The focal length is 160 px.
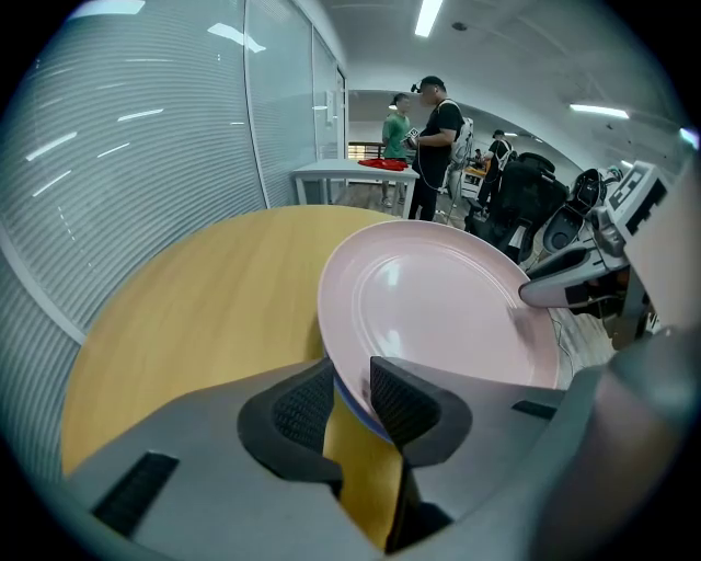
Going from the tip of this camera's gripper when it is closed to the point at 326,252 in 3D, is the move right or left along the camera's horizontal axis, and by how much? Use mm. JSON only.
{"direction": "left", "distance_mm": 59}

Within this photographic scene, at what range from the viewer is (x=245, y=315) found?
217mm

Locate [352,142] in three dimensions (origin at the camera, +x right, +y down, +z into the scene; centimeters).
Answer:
(-0.5, -355.2, 353.5)

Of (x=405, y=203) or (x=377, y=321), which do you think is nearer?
(x=377, y=321)

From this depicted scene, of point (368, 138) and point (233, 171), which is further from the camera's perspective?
point (368, 138)

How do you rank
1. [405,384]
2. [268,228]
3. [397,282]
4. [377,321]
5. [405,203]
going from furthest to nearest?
[405,203], [268,228], [397,282], [377,321], [405,384]

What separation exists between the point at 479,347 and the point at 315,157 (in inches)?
88.07

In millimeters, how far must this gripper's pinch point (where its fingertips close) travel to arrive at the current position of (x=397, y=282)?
85

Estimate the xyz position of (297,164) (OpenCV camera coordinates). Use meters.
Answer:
(-0.503, -1.065, 1.295)

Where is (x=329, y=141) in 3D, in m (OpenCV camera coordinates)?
(-0.343, -2.060, 2.015)

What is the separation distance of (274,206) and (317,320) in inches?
46.88

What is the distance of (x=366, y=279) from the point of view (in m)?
0.157

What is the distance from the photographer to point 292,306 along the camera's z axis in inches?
9.10

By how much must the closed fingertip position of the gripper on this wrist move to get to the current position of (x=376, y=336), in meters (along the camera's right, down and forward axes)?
(0.012, -0.005, 0.026)

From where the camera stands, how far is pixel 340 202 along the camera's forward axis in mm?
2764

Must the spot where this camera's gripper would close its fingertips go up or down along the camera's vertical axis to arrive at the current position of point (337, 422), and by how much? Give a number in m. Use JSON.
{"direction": "down", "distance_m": 0.082}

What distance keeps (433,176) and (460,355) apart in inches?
71.87

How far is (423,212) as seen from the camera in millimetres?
1675

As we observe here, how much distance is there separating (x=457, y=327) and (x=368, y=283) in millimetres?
102

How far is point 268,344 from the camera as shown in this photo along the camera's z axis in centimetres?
18.7

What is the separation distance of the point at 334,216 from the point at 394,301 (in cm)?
37.6

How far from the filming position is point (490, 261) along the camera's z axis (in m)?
0.172

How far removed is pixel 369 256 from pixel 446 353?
121mm

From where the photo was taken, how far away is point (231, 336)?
190mm

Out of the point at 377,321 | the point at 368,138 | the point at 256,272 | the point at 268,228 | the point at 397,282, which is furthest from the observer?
the point at 368,138

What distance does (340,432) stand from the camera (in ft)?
0.403

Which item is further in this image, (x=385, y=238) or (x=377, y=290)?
(x=385, y=238)
